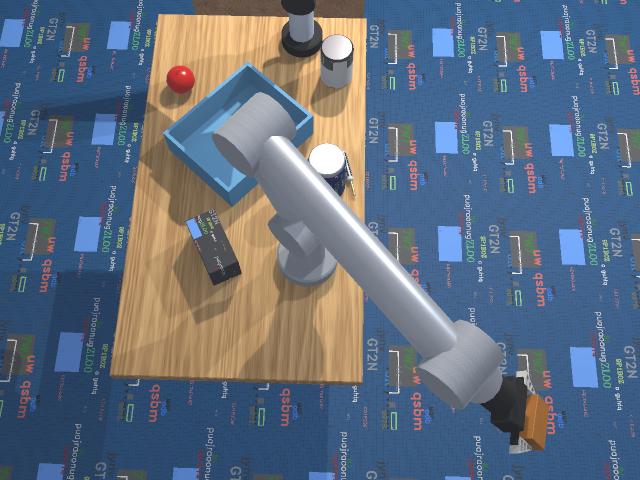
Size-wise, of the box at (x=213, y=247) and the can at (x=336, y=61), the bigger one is the box.
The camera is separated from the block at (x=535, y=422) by 1.35 m.
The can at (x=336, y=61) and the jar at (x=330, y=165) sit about 0.27 m from each other.
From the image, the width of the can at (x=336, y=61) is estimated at 0.07 m.
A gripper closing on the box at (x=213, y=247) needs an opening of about 0.06 m.
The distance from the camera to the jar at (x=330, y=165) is 1.57 m.
